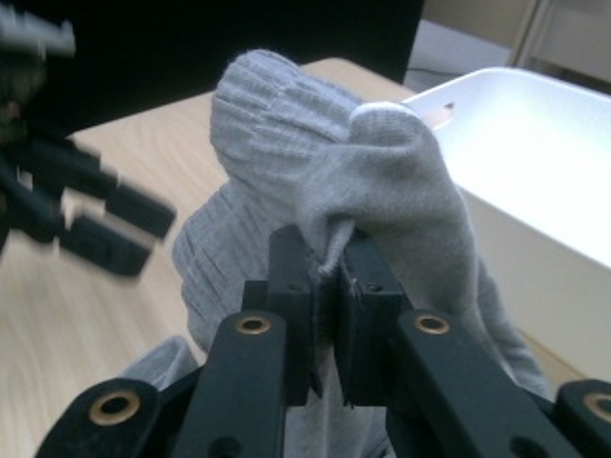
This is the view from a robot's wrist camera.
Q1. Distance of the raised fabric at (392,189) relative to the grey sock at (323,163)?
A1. Around 0.02 m, point to point.

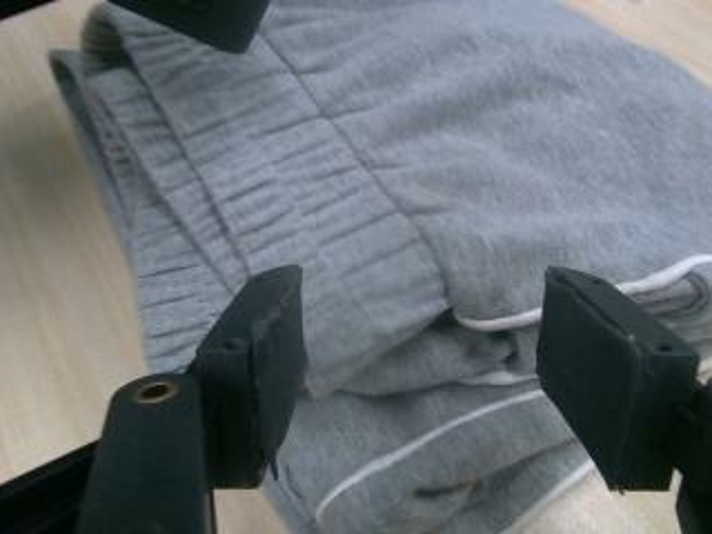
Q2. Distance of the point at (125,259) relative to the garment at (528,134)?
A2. Around 0.14 m, point to point.

